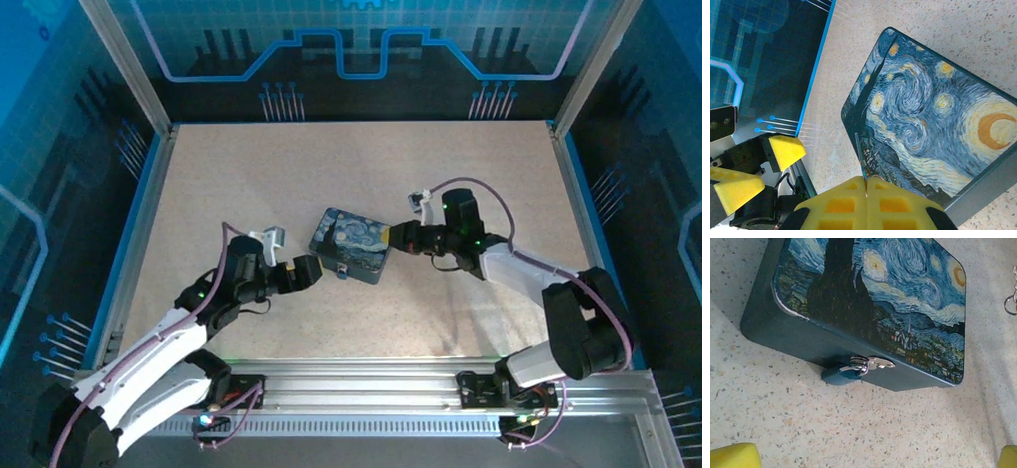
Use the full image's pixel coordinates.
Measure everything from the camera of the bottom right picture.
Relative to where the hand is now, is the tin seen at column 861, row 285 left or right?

left

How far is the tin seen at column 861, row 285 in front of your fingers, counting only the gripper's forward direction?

4.4 in

